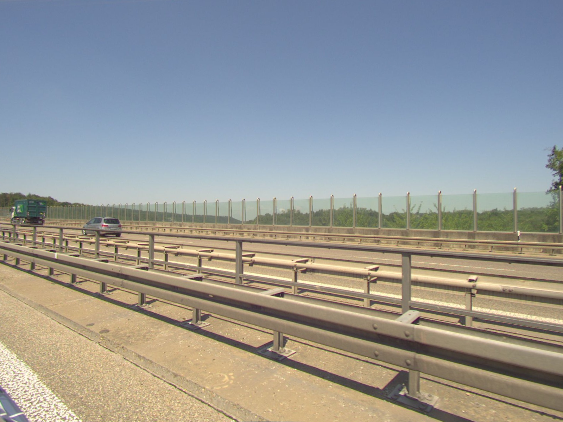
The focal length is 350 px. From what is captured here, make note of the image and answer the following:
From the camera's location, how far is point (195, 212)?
3940 cm

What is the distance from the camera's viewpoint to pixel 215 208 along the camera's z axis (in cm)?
3677

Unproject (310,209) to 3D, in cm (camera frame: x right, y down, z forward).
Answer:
(239, -15, 2940)

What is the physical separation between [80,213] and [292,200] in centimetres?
4594

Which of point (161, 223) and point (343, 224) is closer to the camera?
point (343, 224)

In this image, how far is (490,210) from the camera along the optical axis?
21319mm

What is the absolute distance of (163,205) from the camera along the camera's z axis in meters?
43.1

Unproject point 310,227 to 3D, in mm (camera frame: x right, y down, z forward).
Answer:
(2381, 1315, 29296)

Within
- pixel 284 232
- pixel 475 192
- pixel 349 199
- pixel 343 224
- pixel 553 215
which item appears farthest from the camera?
pixel 343 224

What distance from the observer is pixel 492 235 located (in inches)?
825

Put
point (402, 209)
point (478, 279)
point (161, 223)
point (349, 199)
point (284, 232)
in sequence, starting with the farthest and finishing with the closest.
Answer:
point (161, 223)
point (284, 232)
point (349, 199)
point (402, 209)
point (478, 279)

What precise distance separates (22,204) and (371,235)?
52041 millimetres

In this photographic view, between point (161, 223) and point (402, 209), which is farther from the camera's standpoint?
point (161, 223)

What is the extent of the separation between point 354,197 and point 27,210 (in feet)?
158

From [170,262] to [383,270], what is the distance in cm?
695

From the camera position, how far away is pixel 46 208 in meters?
49.7

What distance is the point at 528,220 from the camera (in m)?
20.1

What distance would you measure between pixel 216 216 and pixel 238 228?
363 centimetres

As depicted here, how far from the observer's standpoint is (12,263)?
9.89 metres

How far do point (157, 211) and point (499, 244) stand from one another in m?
37.6

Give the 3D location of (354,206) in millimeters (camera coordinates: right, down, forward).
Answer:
(5495, -320, 26799)

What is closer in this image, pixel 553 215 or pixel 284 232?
pixel 553 215

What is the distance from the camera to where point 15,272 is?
8.52 m
